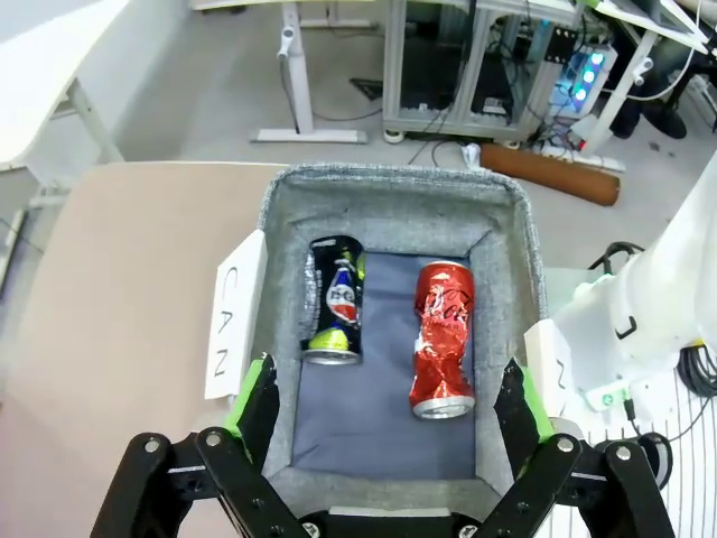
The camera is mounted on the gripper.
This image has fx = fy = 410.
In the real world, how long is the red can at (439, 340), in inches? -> Around 5.4 in long.
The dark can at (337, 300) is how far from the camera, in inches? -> Close to 13.8 in.
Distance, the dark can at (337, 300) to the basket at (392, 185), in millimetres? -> Around 113 mm.
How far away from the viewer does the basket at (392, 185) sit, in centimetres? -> The camera is 35.6 cm from the basket at (392, 185).
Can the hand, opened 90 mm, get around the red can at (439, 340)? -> yes
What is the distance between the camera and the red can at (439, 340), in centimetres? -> Roughly 33.1 cm from the viewpoint.
